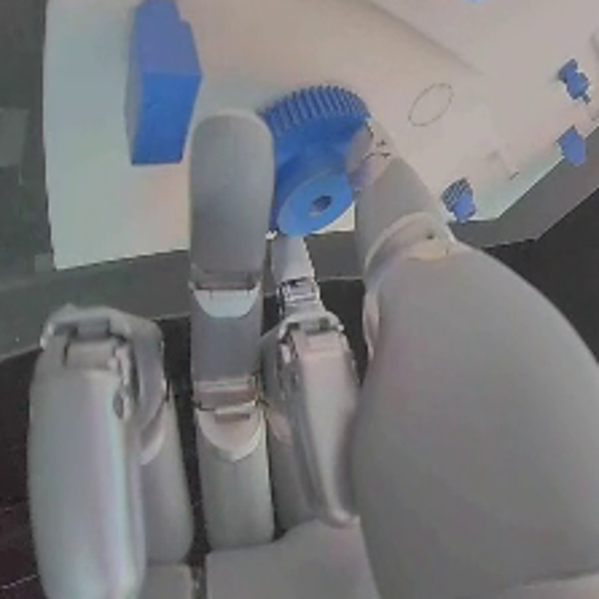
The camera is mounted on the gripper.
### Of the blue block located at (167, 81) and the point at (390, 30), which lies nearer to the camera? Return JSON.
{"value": "blue block located at (167, 81)"}

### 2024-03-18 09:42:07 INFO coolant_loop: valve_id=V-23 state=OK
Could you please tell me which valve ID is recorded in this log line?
The valve ID is V-23.

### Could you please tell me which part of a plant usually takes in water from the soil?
A plant usually takes in water from the soil through its roots.

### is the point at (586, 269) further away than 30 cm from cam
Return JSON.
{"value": true}

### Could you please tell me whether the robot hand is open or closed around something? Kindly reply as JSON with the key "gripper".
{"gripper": "closed"}

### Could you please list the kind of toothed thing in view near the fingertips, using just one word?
Gear

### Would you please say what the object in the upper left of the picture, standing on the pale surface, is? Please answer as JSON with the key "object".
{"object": "blue block"}

